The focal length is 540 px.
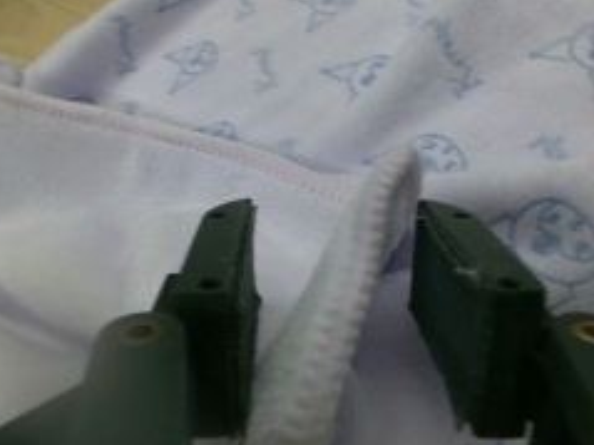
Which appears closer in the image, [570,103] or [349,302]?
[349,302]

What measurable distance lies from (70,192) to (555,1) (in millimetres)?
181

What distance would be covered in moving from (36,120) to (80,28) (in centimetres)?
5.8

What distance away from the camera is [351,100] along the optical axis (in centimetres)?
18.1

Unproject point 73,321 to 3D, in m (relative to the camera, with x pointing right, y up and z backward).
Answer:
(-0.073, -0.032, -0.175)

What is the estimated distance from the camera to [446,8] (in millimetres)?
180

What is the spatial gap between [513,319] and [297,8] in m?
0.18

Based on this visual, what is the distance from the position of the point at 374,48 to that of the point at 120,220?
109 mm

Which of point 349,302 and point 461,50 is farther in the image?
point 461,50

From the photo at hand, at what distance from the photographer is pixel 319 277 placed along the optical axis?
0.350ft

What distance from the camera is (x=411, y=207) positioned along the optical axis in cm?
13.2

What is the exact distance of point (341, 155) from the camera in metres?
0.17

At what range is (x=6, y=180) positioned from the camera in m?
0.21

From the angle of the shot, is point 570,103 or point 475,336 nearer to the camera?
point 475,336

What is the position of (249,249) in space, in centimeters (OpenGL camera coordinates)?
(-0.8, -0.5, -9.7)

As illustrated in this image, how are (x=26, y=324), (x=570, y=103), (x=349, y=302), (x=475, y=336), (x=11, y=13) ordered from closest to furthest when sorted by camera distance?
(x=475, y=336), (x=349, y=302), (x=570, y=103), (x=26, y=324), (x=11, y=13)

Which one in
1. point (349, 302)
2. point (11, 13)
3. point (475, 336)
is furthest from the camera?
point (11, 13)

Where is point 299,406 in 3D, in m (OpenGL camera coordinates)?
(0.000, -0.030, -0.089)

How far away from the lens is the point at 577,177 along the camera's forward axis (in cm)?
11.7

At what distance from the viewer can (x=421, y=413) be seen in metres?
0.11

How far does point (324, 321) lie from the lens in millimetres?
96

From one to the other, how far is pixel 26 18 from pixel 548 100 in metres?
0.31
